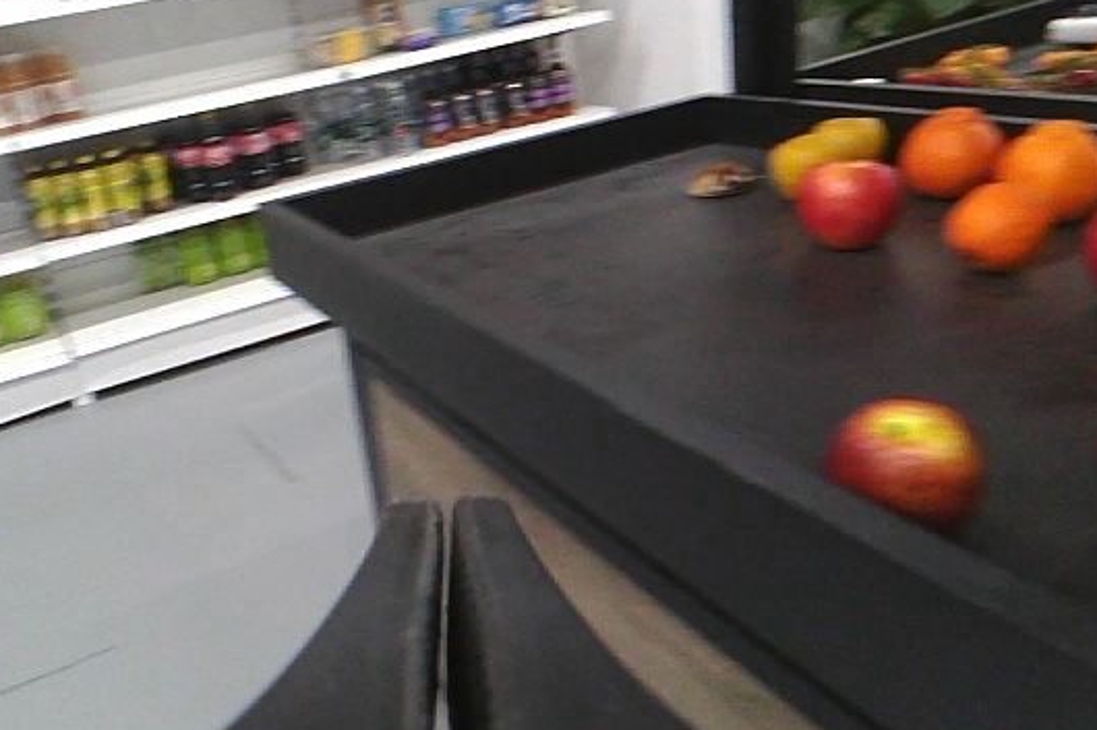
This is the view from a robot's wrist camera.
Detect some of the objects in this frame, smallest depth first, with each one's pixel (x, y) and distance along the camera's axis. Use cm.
1. red apple: [922, 460], 50.9 cm
2. orange fruit: [996, 226], 86.9 cm
3. red apple: [849, 205], 97.7 cm
4. orange fruit: [951, 151], 107.7 cm
5. yellow fruit: [787, 162], 115.9 cm
6. yellow fruit: [853, 137], 119.5 cm
7. white shelf: [174, 309], 291.9 cm

